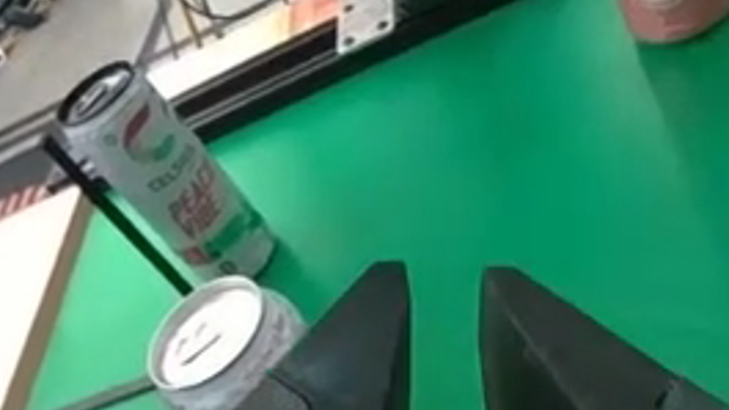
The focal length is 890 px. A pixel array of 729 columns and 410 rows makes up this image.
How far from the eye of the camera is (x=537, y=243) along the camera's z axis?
47.8cm

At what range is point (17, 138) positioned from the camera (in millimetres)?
3251

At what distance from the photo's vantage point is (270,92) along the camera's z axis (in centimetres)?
71.5

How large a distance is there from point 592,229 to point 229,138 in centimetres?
35.5

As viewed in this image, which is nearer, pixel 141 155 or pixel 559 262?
pixel 559 262

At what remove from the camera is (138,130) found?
50.3 cm

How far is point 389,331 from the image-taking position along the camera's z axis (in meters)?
0.085

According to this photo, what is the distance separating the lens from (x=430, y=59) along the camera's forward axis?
65.7 cm

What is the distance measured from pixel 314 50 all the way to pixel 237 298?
0.414m

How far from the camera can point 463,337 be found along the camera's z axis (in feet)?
1.508

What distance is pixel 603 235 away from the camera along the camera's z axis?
1.502 feet

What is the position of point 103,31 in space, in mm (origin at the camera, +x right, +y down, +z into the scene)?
(-1073, -712, 3612)

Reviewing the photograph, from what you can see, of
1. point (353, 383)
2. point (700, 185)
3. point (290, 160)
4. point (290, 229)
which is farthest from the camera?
point (290, 160)

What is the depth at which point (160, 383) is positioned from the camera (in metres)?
0.357

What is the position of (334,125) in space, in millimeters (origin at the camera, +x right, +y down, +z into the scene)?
(-23, -60, 662)

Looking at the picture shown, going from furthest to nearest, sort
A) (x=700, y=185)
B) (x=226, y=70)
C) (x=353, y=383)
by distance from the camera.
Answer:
(x=226, y=70), (x=700, y=185), (x=353, y=383)

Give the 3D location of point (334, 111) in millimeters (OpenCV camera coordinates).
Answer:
(-23, -71, 675)

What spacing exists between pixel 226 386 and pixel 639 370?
11.19 inches

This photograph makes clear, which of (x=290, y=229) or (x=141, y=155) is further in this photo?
(x=290, y=229)

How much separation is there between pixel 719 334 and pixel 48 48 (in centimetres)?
380.8

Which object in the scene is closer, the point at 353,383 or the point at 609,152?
the point at 353,383

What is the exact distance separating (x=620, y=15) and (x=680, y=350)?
268mm

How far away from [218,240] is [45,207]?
0.403 ft
